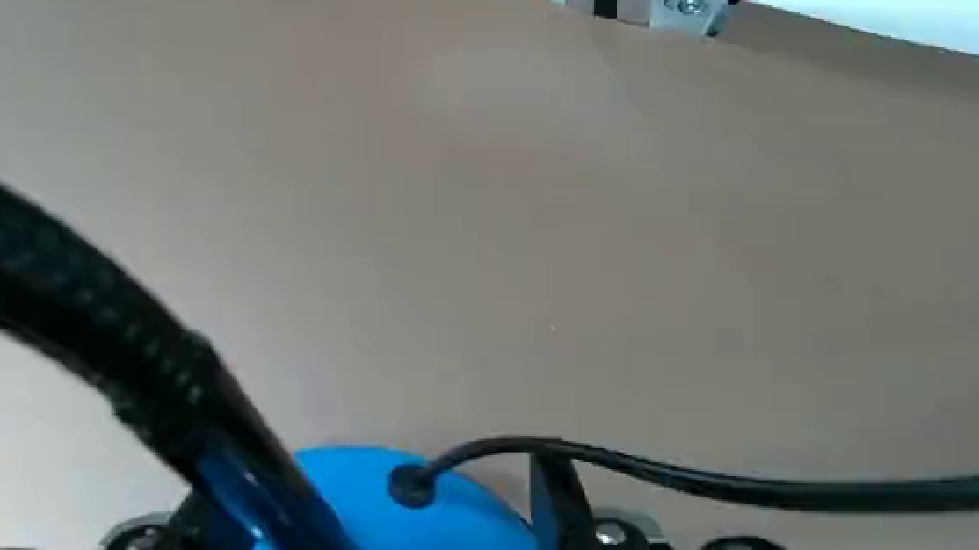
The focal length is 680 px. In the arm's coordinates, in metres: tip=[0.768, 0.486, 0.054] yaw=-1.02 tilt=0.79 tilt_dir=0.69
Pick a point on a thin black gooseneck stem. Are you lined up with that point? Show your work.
Thin black gooseneck stem: at (681, 471)
Spot straight below the gripper: (420, 492)
Gap right in the picture ≈ 0.070 m
Gap up in the picture ≈ 0.006 m
Picture right, in the arm's axes = (cos(yaw), sin(yaw)) = (cos(-1.02), sin(-1.02)) = (0.523, -0.852)
Picture up, in the arm's axes = (-sin(yaw), cos(yaw)) = (0.852, 0.523)
Move = gap right * picture right + gap up * picture up = 0.070 * (0.523, -0.852) + 0.006 * (0.852, 0.523) = (0.042, -0.057) m
Target = tip + move = (0.768, 0.486) + (0.042, -0.057) = (0.810, 0.429) m
Distance to move = sqrt(0.042^2 + (-0.057)^2) = 0.071 m
Lined up (within 0.02 m)? 0.071 >= 0.02, so no
